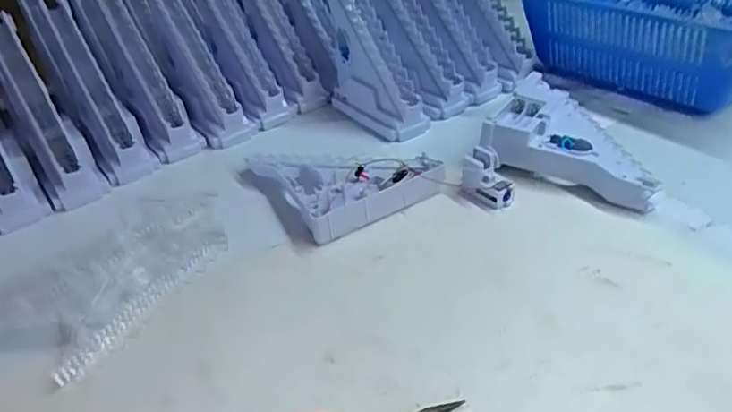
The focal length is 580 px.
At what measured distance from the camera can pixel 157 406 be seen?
36.5 cm

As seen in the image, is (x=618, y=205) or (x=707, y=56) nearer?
(x=618, y=205)

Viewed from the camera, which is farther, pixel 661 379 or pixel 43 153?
pixel 43 153

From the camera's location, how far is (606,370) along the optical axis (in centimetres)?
36.3

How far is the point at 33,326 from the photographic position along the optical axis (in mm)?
428

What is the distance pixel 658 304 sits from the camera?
408mm

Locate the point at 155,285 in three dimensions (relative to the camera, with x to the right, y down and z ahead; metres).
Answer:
(-0.164, 0.062, 0.449)

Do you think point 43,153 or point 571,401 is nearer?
point 571,401

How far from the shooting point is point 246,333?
40.9 cm

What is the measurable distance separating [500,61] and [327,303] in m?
0.395

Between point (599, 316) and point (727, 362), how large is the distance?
0.258 feet

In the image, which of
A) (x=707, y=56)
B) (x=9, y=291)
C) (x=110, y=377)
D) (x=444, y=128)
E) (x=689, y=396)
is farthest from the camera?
(x=444, y=128)

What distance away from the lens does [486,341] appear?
0.389 m

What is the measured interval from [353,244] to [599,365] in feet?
0.690

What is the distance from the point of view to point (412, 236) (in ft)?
1.587

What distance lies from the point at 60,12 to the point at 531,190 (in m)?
0.486

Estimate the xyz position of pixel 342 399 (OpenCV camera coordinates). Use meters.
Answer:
(-0.015, 0.122, 0.364)

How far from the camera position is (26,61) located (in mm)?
537

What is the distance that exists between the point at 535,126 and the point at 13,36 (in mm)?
488

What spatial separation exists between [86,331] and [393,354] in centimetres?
22.3

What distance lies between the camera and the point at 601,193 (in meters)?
0.503

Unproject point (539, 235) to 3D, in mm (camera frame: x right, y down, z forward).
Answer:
(141, 24, 469)

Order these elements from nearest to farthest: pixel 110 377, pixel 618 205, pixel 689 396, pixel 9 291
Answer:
pixel 689 396 → pixel 110 377 → pixel 9 291 → pixel 618 205
